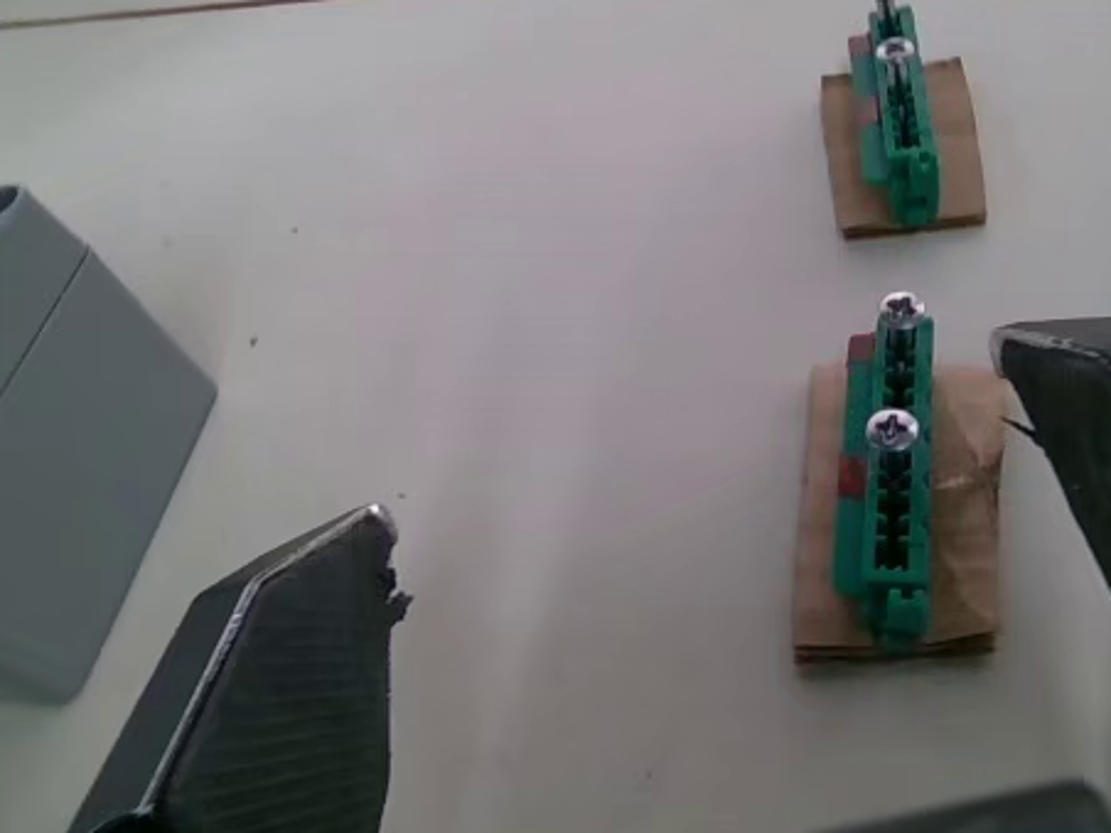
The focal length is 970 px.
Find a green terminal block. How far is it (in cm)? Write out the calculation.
Position in the image: (888, 423)
Edge pixels: (881, 642), (885, 298)
Span in pixels = sqrt((885 - 881)^2 + (642 - 298)^2) = 344 px
Physical span ≈ 4.8 cm
Distance = focal length * physical span / span in pixels = 970 * 4.8 / 344 = 13.5 cm
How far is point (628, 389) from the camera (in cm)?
15.2
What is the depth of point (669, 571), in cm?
13.3
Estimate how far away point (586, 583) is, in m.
0.134
